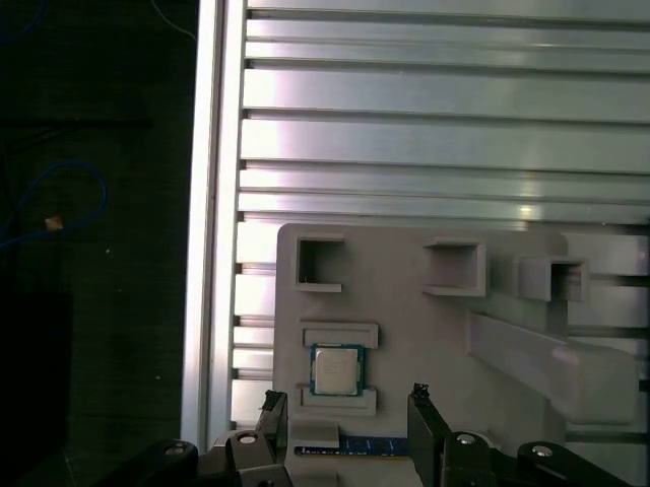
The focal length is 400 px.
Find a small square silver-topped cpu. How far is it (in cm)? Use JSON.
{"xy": [337, 364], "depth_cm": 28.2}
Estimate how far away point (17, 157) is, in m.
1.191
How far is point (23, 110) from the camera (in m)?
1.196
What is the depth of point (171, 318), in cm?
116.8
